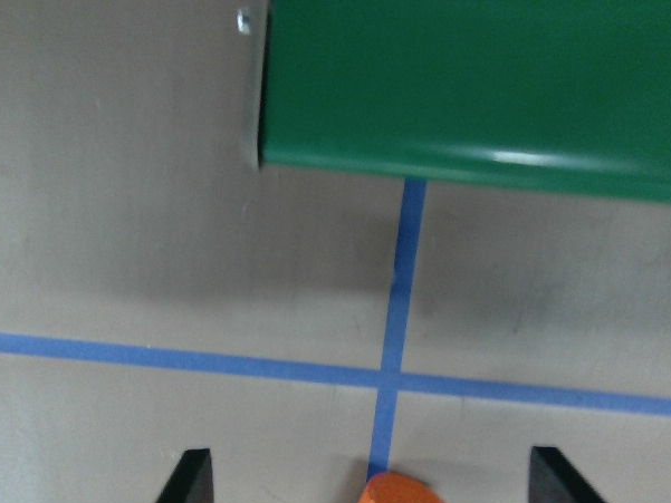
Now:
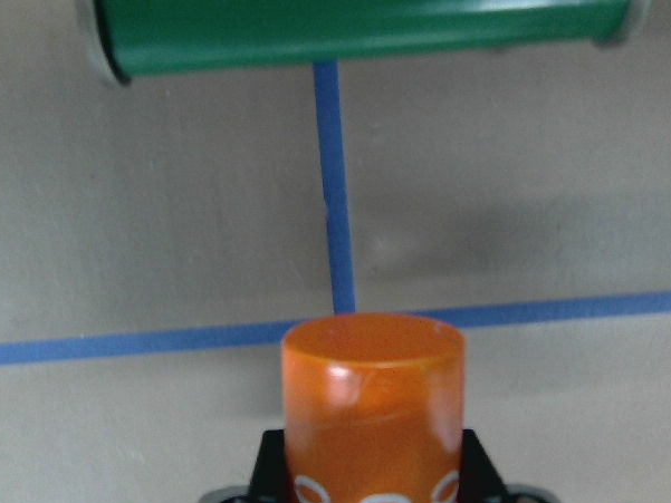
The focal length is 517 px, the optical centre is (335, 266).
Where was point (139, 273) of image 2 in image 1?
[212, 302]
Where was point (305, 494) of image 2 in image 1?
out of view
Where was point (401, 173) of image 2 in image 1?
[467, 257]
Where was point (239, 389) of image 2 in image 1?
[281, 418]
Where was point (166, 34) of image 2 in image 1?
[315, 145]
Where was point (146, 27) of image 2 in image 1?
[300, 137]
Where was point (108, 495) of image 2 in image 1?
[145, 489]
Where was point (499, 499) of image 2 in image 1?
on the gripper
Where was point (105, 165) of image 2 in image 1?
[202, 202]
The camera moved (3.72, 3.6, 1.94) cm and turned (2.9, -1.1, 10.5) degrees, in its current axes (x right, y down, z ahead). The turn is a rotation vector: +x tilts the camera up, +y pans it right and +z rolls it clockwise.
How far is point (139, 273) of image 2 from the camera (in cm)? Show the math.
Same point in image 1: (212, 302)
Lens distortion: small
Without the rotation = (212, 302) rotated by (-2.9, 1.1, -10.5) degrees = (233, 349)
Disparity in x = 233 - 139 = 94 px
Pixels from centre = 233 - 335 = -102 px
Depth = (focal length × move right - pixels from centre × move ahead) / disparity = (517 × 3.72 - (-102) × 1.94) / 94 = (1923.24 - (-197.88)) / 94 = 2121.12 / 94 = 22.6 cm
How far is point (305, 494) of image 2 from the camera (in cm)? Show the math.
Same point in image 1: out of view, so can't triangulate
Estimated depth ≈ 13.6 cm
